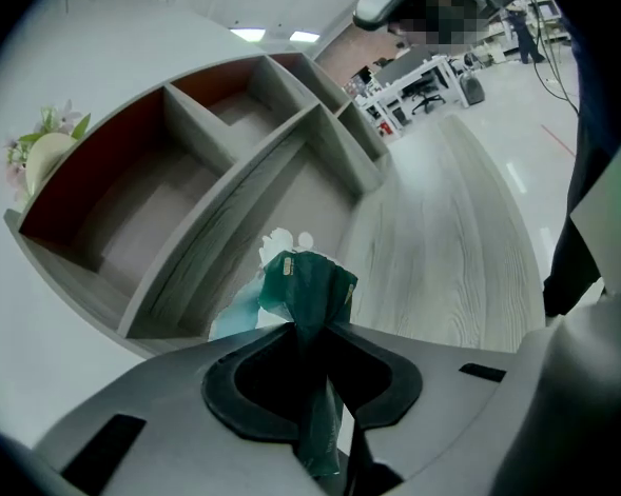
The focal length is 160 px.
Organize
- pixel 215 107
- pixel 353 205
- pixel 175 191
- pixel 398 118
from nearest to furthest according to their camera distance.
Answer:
1. pixel 175 191
2. pixel 215 107
3. pixel 353 205
4. pixel 398 118

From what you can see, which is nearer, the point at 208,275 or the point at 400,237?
the point at 208,275

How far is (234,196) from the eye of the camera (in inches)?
11.89

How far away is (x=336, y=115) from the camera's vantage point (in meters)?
0.39

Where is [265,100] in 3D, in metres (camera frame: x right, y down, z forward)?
(-0.136, -0.458, 0.373)

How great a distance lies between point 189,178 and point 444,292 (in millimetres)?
516

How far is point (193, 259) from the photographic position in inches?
9.59

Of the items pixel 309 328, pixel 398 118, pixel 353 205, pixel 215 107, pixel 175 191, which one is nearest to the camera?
pixel 309 328

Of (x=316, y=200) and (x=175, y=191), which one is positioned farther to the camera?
(x=316, y=200)

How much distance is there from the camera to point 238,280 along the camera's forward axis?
0.30 meters

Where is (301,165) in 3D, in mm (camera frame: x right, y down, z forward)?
(-27, -249, 447)

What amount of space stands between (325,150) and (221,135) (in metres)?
0.36

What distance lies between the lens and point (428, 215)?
312 millimetres

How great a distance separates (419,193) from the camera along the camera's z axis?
36.4cm

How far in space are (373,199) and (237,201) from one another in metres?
0.42

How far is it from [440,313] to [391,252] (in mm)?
168

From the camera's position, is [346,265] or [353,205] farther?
[353,205]

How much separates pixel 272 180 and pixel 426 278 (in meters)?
0.40

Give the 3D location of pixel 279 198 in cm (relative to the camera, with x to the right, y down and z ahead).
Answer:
(-7.7, -12.6, 38.9)

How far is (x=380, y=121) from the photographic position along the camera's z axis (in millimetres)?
2157

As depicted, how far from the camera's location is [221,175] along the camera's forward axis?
29.5 cm

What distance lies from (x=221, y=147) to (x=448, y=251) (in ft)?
1.46

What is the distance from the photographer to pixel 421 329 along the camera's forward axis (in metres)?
0.21
